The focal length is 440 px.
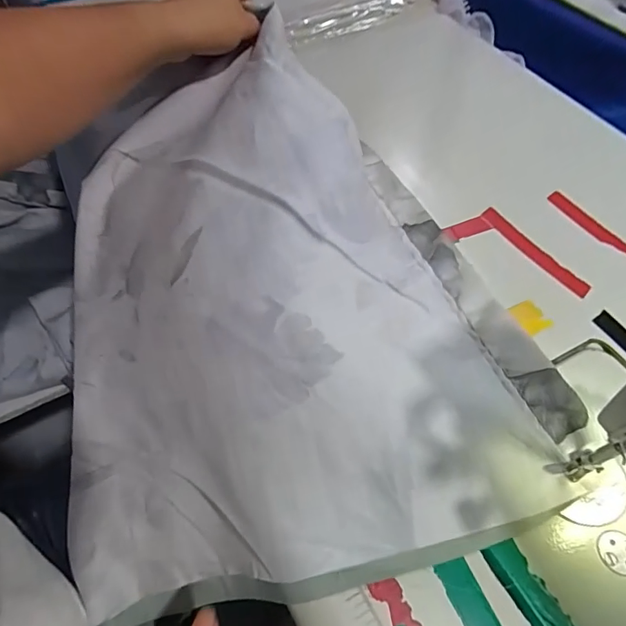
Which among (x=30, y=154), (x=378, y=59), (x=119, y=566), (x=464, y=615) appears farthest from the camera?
(x=378, y=59)

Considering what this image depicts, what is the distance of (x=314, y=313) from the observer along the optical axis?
1.023ft

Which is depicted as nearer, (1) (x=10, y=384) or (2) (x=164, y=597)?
(2) (x=164, y=597)

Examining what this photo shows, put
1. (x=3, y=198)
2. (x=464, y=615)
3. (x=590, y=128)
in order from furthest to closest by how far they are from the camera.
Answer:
(x=3, y=198) > (x=590, y=128) > (x=464, y=615)

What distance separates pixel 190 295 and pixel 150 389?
3.52 inches

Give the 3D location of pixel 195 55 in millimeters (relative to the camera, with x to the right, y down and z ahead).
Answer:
(-109, -228, 414)

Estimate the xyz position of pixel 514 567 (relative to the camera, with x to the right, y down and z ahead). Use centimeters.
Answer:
(11.9, 15.4, 26.4)

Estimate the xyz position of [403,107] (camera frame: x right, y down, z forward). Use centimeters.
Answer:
(11.2, -26.1, 61.3)

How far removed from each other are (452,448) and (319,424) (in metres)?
0.085

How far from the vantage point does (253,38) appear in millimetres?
440

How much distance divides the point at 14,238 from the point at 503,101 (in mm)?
801

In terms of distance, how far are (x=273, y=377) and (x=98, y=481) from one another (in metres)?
0.212

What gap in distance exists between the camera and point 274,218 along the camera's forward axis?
0.341 metres

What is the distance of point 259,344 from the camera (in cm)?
30.0

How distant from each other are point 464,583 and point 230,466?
0.528ft

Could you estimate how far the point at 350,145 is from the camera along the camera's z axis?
40.8 centimetres

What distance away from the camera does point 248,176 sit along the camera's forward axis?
361 millimetres

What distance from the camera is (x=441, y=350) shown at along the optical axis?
0.335 metres

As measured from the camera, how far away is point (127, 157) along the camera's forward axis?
430 mm

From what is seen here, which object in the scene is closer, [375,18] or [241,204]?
[241,204]

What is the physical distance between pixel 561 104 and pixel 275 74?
0.364 metres

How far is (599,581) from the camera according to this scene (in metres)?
0.267
